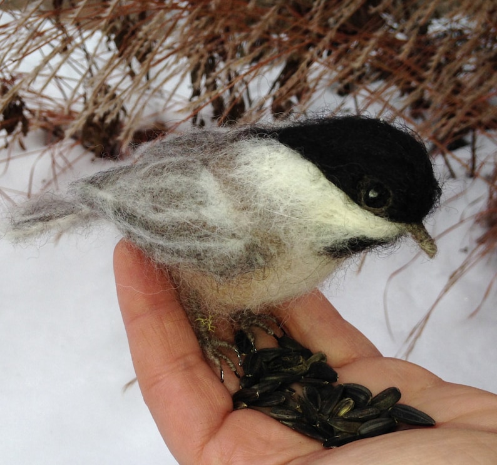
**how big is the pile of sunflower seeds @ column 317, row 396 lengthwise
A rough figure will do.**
6 centimeters

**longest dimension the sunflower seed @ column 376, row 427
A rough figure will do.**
1 centimeter

